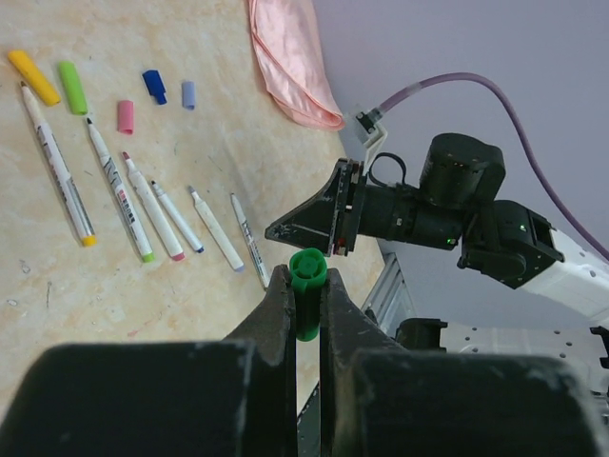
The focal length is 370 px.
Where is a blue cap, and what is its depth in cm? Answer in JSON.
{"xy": [153, 80], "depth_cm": 37.7}
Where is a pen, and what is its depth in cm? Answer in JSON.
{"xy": [62, 176], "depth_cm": 28.6}
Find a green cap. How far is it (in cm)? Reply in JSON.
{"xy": [68, 73], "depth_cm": 30.6}
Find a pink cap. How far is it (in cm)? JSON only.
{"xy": [126, 105], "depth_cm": 34.7}
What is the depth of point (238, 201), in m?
0.462
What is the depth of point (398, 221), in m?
0.387
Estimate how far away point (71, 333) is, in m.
0.278
